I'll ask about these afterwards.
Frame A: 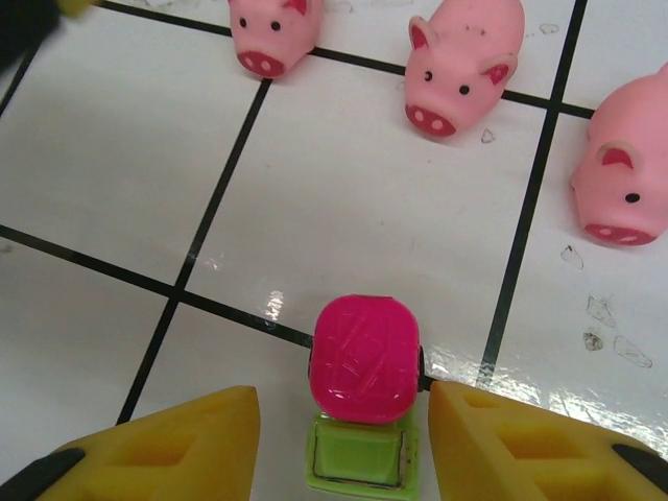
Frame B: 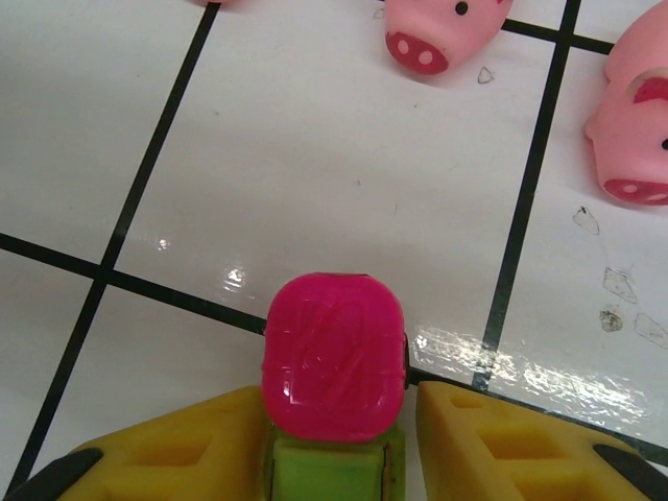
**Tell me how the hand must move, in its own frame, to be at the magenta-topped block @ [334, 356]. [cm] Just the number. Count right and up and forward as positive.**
[-0.2, 2.6, -1.4]

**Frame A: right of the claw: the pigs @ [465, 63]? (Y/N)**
Y

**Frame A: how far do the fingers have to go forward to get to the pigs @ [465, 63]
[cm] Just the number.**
6.2

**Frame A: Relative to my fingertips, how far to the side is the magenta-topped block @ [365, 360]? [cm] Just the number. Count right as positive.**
0.5

